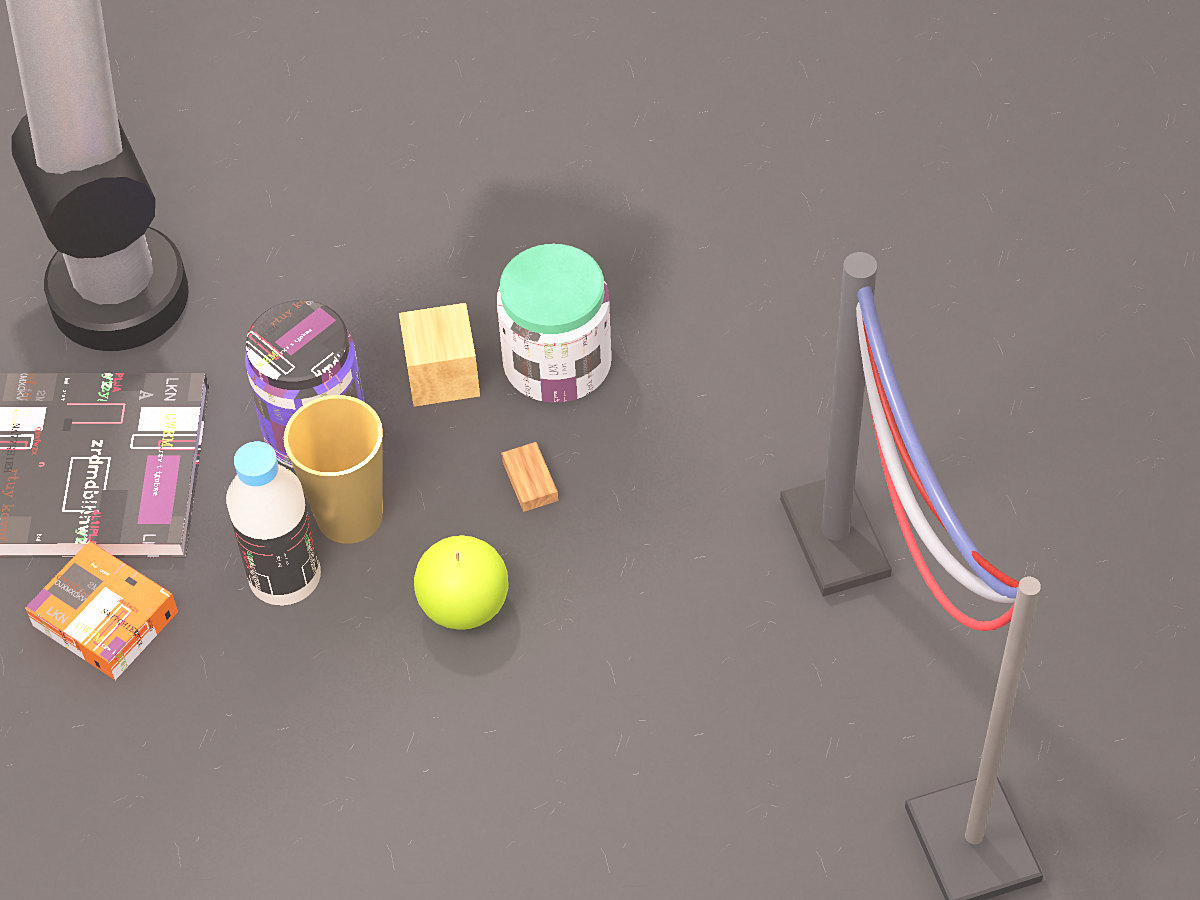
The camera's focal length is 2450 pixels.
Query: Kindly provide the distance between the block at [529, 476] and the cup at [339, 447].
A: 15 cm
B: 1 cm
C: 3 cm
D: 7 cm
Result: A
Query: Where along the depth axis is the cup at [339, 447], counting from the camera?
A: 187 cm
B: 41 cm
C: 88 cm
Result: A
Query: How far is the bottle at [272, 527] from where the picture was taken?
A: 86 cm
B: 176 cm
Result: B
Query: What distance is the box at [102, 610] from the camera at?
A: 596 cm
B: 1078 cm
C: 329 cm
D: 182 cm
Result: D
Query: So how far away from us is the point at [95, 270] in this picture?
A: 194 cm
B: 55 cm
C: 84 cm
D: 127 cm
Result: A
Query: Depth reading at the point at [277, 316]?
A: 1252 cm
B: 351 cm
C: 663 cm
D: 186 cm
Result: D
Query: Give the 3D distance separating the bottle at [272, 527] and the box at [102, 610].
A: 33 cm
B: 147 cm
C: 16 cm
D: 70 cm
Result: C
